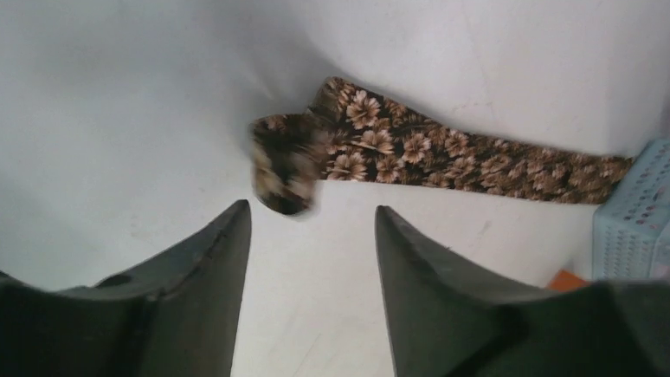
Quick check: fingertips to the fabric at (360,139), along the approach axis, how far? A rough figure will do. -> 82 mm
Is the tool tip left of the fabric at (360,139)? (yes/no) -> yes
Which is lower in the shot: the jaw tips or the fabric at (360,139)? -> the jaw tips
